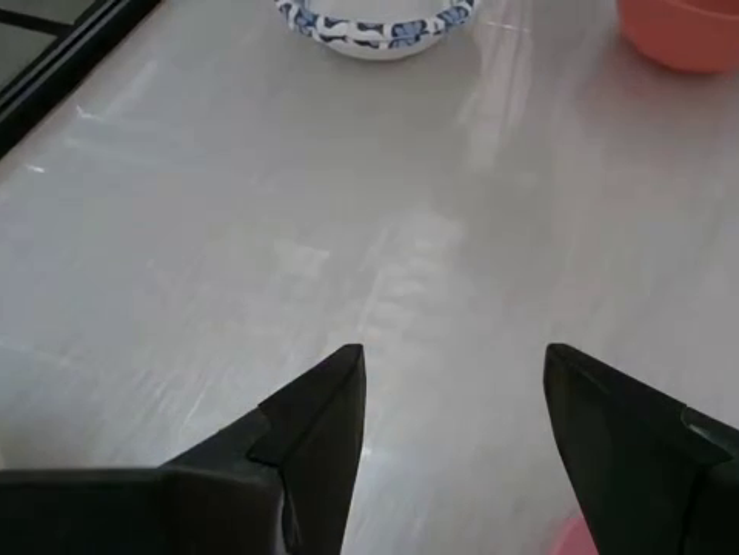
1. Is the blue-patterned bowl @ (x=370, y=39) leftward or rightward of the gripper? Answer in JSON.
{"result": "left"}
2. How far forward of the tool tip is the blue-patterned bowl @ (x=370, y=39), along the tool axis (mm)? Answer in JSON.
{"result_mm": 367}
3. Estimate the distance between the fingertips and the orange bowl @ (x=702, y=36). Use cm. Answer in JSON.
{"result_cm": 41.5}
